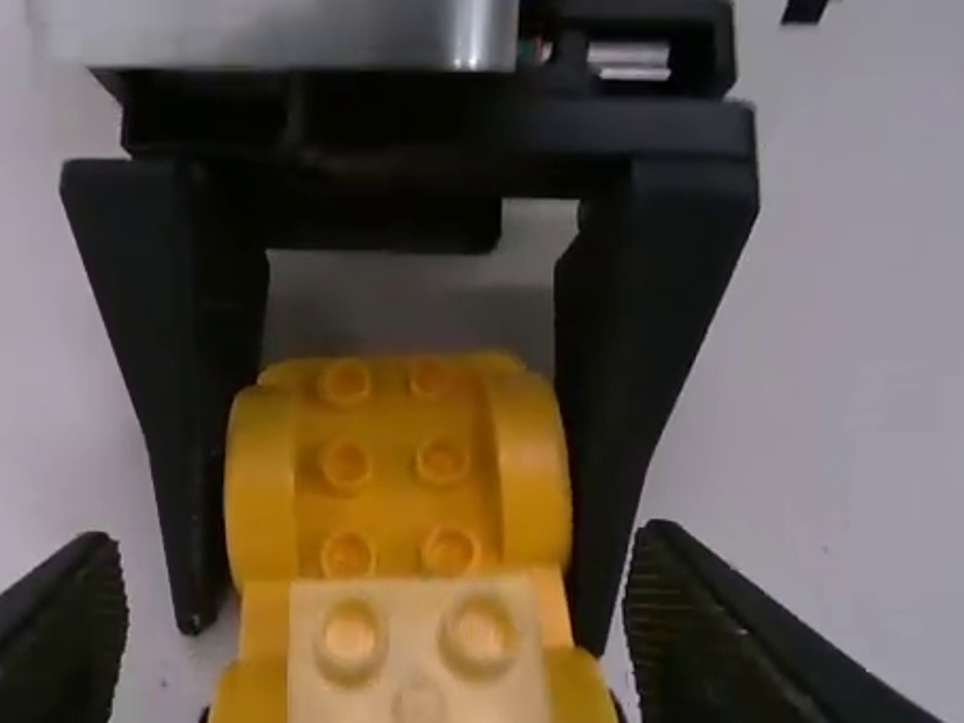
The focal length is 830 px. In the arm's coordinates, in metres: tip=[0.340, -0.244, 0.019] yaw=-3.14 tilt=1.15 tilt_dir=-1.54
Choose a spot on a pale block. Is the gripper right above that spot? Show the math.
Pale block: pixel (418, 698)
Spot straight below the gripper: (384, 610)
Offset right in the picture ≈ 0.004 m
Offset up in the picture ≈ -0.010 m
Picture right, in the arm's axes = (cos(yaw), sin(yaw)) = (cos(-3.14), sin(-3.14)) = (-1.000, -0.002)
Picture up, in the arm's axes = (-sin(yaw), cos(yaw)) = (0.002, -1.000)
Move = offset right × picture right + offset up × picture up = 0.004 × (-1.000, -0.002) + (-0.010) × (0.002, -1.000) = (-0.004, 0.010) m
New position = tip + move = (0.340, -0.244) + (-0.004, 0.010) = (0.336, -0.234) m
Distance to move = √((-0.004)² + 0.010²) = 0.011 m
Lined up (within 0.02 m)? 0.011 < 0.02, so yes
